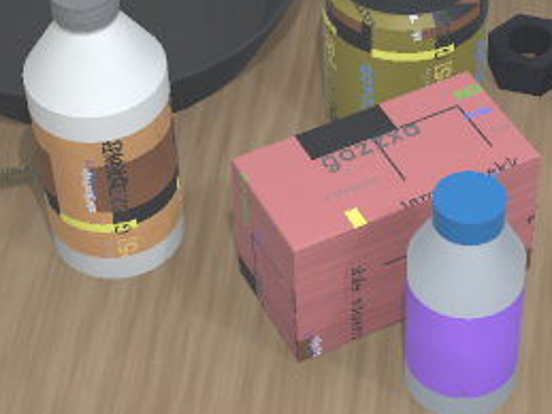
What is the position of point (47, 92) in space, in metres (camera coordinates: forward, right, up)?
(0.795, -0.101, 0.051)

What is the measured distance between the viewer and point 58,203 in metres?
0.844

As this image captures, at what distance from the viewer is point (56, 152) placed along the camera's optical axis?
81.5 centimetres

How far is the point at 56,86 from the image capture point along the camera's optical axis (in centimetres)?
79.2

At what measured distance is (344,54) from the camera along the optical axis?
88.2cm

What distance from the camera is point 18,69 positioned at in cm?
97.1

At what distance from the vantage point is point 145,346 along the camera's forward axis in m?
0.840

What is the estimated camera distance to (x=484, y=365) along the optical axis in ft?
2.558

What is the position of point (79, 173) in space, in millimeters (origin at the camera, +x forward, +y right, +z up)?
(819, -90, 15)

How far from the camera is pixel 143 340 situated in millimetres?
843

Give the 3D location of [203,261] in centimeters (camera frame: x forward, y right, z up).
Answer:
(87.6, -3.5, -2.6)

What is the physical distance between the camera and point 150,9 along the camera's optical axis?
1.000m
